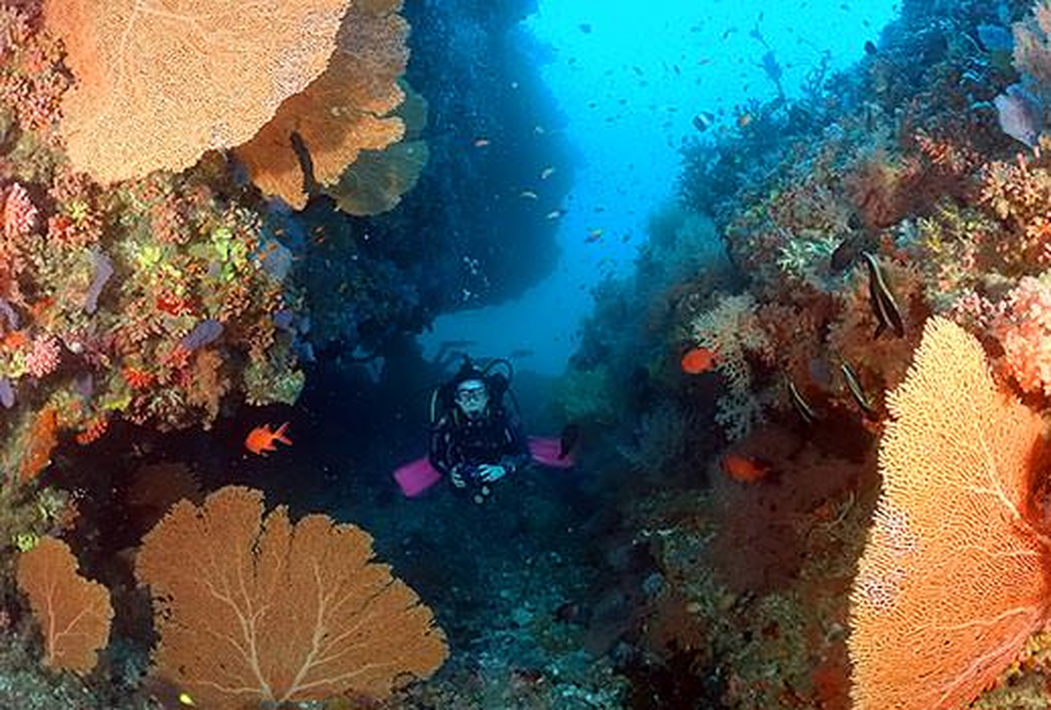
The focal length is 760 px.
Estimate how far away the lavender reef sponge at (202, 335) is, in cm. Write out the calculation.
Endpoints: (187, 351), (218, 320)
Real size ≈ 26.8 cm
Size in pixels = sqrt((218 - 187)^2 + (351 - 320)^2) = 44 px
Depth = focal length * real size / size in pixels = 760 * 26.8 / 44 = 462.9 cm
